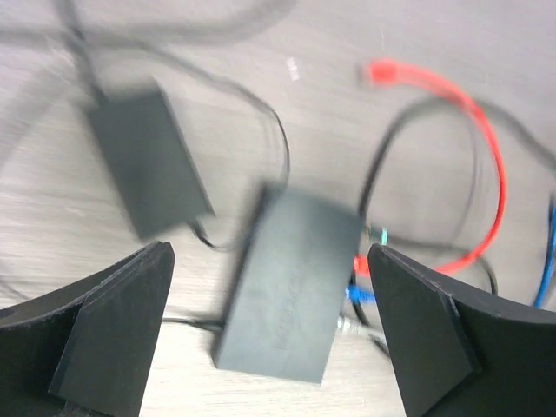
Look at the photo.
Operator: From the wrist camera, does the black adapter brick at pixel <287, 304> show up left or right of the gripper?
Options: right | left
Robot: right
Operator: How far forward is the black adapter brick at pixel <287, 304>, measured from the fingertips along where the gripper points?
Options: 2cm | 4cm
Robot: 4cm
